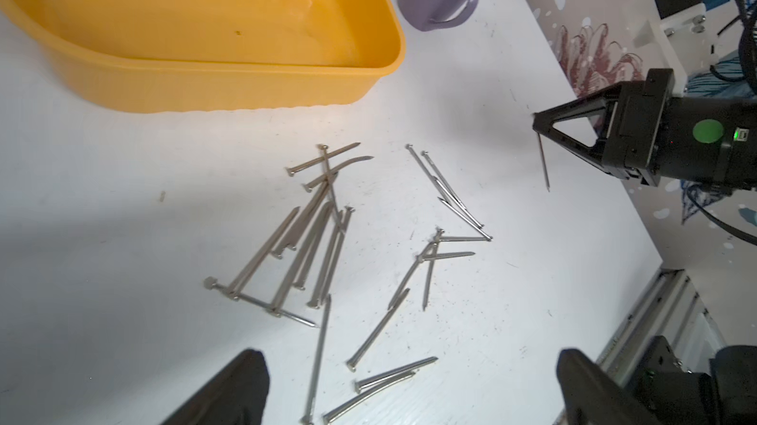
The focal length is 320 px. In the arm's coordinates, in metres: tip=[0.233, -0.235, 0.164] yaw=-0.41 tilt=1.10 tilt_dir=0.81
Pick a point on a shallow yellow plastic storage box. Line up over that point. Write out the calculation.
Shallow yellow plastic storage box: at (182, 4)
Where the gripper would land: (282, 371)
Error right in the image ≈ -0.127 m
Error up in the image ≈ 0.237 m
Image right, in the arm's axes = (cos(yaw), sin(yaw)) = (cos(-0.41), sin(-0.41)) = (0.917, -0.399)
Image up, in the arm's axes = (-sin(yaw), cos(yaw)) = (0.399, 0.917)
Move = error right · image right + error up · image up = -0.127 · (0.917, -0.399) + 0.237 · (0.399, 0.917) = (-0.022, 0.268) m
New position = tip + move = (0.233, -0.235) + (-0.022, 0.268) = (0.211, 0.033) m
Length of the move = √((-0.022)² + 0.268²) = 0.269 m
Lined up before the move (within 0.02 m)? 0.269 ≥ 0.02, so no
